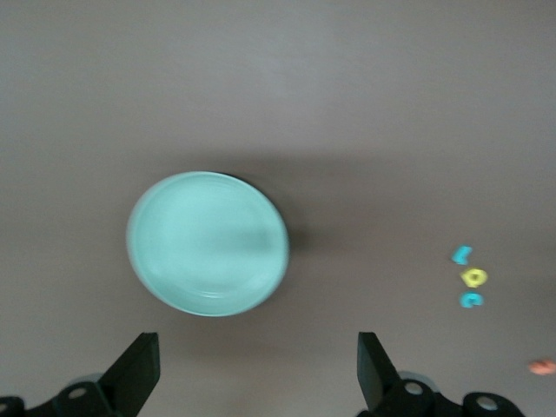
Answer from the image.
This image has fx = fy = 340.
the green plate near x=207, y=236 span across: 20cm
